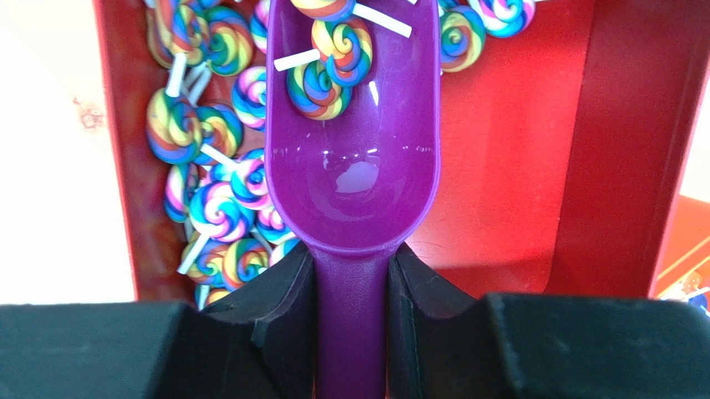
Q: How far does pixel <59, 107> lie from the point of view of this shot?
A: Roughly 15.4 centimeters.
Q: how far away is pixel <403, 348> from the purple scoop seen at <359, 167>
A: That's roughly 7.5 centimeters.
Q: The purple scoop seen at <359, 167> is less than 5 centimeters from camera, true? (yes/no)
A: no
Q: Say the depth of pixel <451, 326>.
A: Looks like 4.3 centimeters.
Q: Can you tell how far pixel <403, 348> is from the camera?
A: Around 7.0 centimeters.
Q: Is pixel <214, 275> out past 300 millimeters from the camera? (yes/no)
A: no
